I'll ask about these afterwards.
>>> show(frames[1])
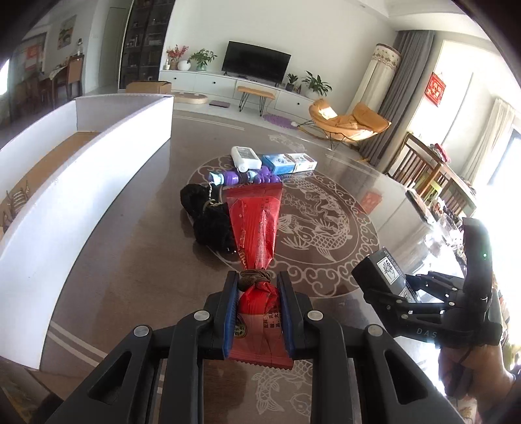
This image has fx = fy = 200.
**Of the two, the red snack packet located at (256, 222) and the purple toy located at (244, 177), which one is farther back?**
The purple toy

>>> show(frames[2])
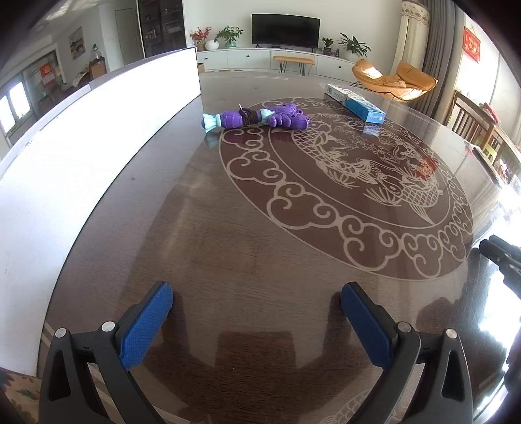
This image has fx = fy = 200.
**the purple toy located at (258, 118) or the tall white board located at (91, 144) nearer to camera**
The tall white board

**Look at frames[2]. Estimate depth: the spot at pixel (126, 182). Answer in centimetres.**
18.0 cm

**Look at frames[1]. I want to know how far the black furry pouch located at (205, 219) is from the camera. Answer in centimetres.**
23.0 cm

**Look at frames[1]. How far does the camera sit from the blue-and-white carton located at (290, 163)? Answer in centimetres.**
37.7 cm

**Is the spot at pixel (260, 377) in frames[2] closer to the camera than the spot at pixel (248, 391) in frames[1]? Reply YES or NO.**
YES

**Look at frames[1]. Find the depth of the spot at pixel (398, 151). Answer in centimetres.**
215.5 cm

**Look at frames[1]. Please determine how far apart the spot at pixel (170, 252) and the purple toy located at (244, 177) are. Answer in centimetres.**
17.4 cm

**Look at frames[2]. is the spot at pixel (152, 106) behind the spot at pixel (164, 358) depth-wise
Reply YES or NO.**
YES

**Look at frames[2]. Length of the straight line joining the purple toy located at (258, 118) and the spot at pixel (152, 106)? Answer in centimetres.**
14.8 cm

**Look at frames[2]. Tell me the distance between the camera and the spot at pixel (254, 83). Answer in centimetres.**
36.7 cm

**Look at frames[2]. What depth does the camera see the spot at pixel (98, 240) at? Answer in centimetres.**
13.9 cm

